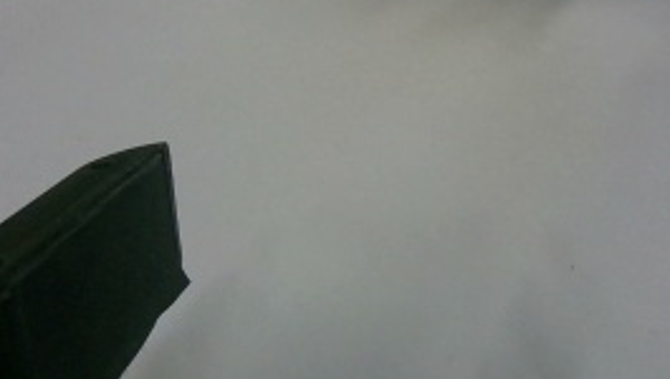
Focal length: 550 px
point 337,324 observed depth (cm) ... 17.4
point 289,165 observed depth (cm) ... 22.3
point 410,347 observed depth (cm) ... 16.7
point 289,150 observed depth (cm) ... 23.0
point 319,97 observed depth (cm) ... 25.3
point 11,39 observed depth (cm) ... 29.5
